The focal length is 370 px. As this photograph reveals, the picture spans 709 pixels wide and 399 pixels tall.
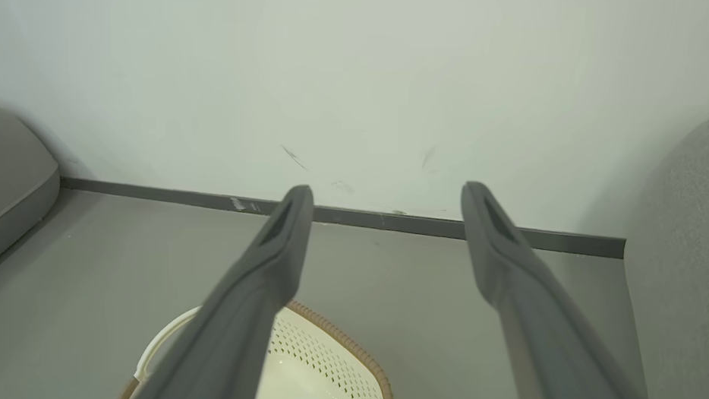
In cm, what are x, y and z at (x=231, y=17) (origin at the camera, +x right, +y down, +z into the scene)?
(-17.4, -25.7, 52.0)

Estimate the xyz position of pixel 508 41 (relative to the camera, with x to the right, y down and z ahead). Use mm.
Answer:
(173, -177, 406)

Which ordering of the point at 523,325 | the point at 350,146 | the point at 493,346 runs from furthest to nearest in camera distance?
the point at 350,146 > the point at 493,346 > the point at 523,325

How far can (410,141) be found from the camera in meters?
0.557

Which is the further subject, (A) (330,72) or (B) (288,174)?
(B) (288,174)

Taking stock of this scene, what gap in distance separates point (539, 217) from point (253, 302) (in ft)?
1.890

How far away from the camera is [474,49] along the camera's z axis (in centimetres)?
42.6

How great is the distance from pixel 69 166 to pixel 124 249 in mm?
386

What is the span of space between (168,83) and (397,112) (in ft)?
1.375

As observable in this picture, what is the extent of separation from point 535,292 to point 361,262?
0.626m

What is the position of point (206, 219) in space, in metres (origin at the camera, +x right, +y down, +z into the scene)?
(-0.342, 0.045, 0.879)

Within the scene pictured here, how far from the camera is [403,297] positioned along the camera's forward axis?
2.014ft

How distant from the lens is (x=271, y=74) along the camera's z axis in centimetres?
56.6

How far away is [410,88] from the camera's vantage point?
0.494m

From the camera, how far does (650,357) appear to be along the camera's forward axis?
341 mm

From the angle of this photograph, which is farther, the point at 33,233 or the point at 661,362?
the point at 33,233

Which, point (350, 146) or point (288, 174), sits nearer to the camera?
point (350, 146)

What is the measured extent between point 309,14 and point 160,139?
1.580 ft

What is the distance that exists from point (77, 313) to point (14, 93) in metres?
0.571

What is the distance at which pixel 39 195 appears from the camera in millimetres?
939

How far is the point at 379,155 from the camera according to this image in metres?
0.598

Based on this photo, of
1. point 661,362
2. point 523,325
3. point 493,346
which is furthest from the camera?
point 493,346

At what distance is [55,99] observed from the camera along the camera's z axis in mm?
837
